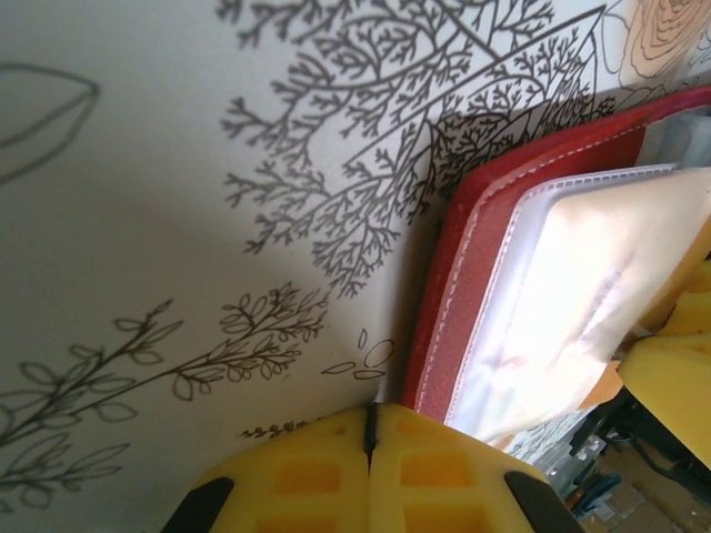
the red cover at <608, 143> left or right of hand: right
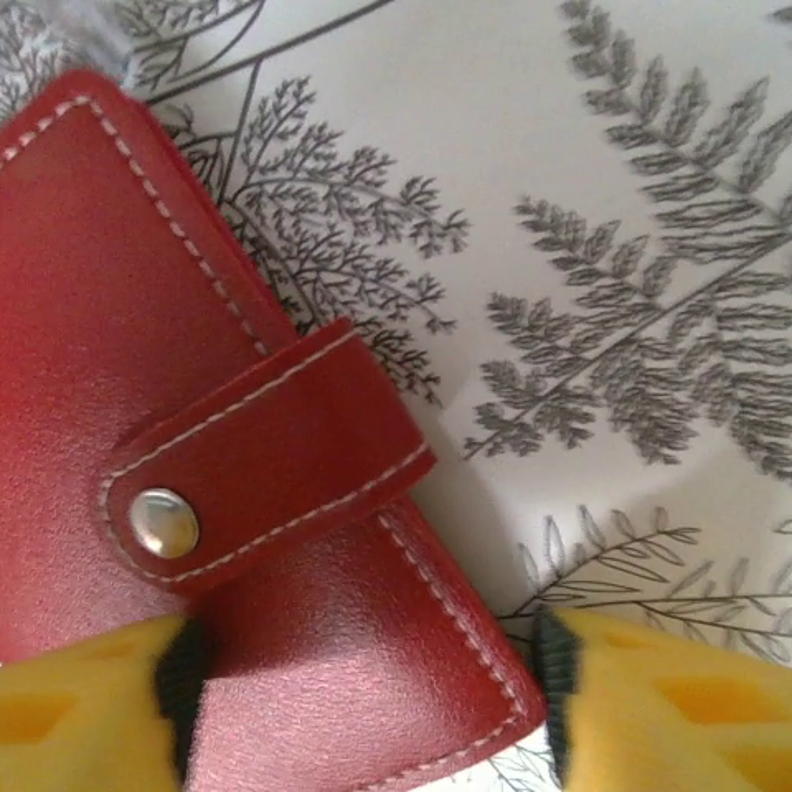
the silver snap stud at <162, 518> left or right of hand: left
